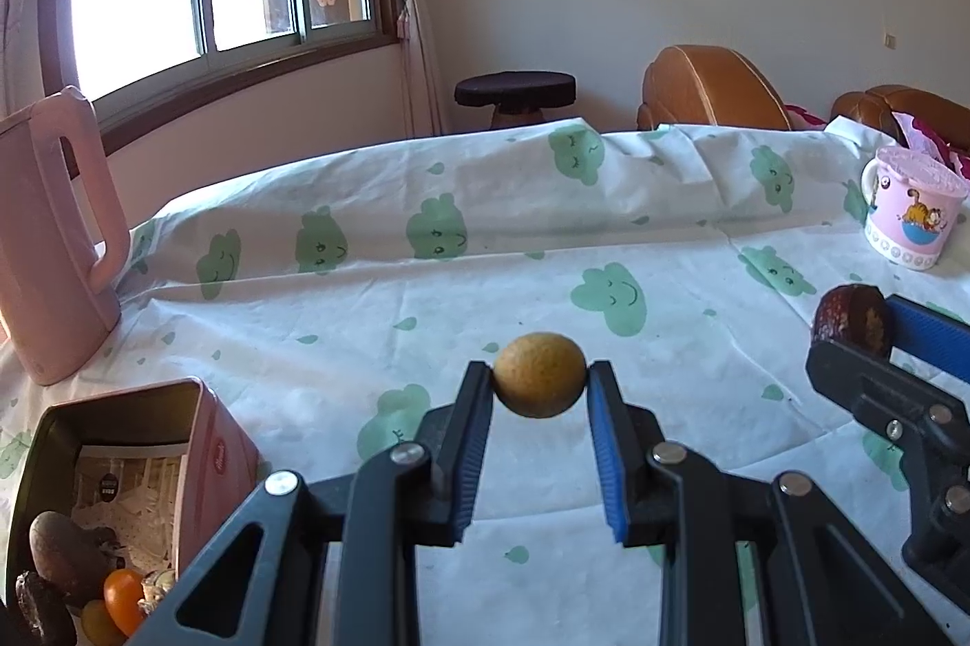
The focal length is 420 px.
> Considering the location of the dark stool near [518, 96], what displacement along the camera's left/right, up/down and forward/back would the small yellow-green fruit near [541, 369] need to reach it?
A) right by 9.6 cm / up by 81.1 cm / forward by 170.5 cm
B) left by 9.6 cm / up by 81.1 cm / forward by 170.5 cm
C) left by 9.6 cm / down by 81.1 cm / forward by 170.5 cm
D) right by 9.6 cm / down by 81.1 cm / forward by 170.5 cm
B) left by 9.6 cm / up by 81.1 cm / forward by 170.5 cm
> Quick one: the small yellow-green fruit near [541, 369] narrower than 5.2 cm?
A) Yes
B) No
A) Yes
